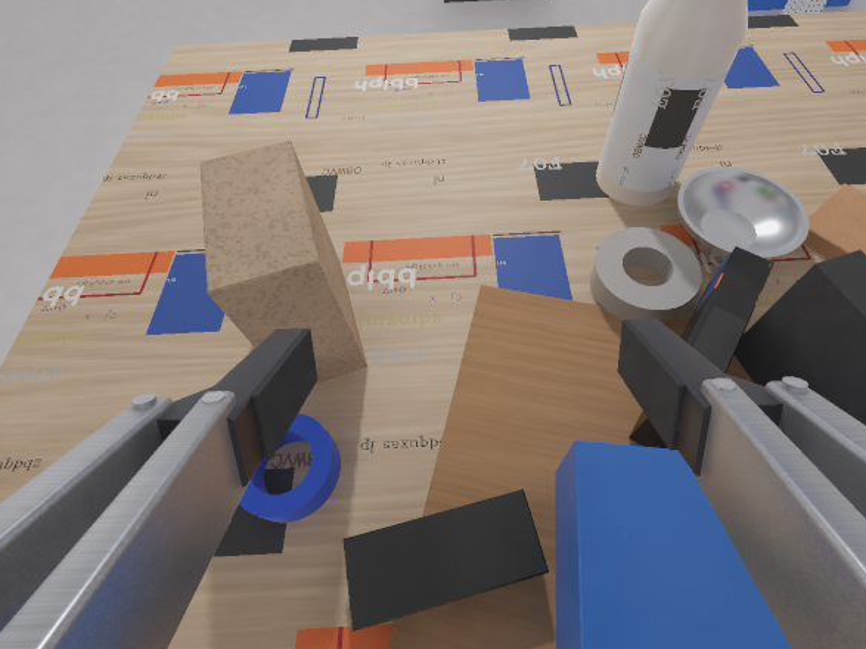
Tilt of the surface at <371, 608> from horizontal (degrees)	0°
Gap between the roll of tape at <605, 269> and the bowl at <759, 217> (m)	0.012 m
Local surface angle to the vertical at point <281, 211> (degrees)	90°
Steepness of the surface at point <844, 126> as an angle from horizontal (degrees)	0°
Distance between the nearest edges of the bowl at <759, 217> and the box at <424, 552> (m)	0.202 m
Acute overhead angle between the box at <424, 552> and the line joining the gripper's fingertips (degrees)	13°
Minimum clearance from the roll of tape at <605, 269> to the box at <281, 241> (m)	0.155 m
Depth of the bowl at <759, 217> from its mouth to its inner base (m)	0.020 m
